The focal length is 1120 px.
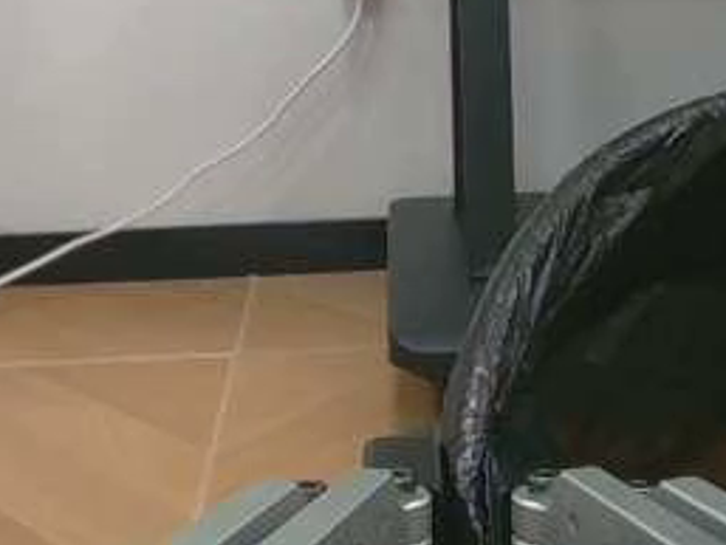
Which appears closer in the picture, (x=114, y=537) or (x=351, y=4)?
(x=114, y=537)

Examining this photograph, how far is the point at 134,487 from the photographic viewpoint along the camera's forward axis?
793mm

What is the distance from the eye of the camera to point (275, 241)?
48.37 inches

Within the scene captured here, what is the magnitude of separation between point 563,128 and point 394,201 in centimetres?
20.6

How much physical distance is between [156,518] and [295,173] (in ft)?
1.772

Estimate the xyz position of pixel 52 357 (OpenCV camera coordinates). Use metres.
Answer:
(-0.283, 0.076, 1.032)

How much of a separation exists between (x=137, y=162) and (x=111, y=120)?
0.053m

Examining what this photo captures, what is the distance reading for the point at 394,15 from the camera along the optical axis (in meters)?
1.162

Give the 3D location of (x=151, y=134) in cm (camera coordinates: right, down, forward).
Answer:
(-22.7, -15.0, 119.7)

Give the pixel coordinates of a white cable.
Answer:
(201, 170)

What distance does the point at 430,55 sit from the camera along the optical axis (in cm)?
117.5

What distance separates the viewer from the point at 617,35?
3.850 feet

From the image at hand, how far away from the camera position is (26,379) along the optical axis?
984 mm

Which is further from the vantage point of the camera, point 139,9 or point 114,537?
point 139,9

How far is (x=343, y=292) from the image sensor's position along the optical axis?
116.9cm

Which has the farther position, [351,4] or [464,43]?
[351,4]

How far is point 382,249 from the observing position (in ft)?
4.034

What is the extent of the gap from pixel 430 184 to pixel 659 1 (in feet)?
1.034
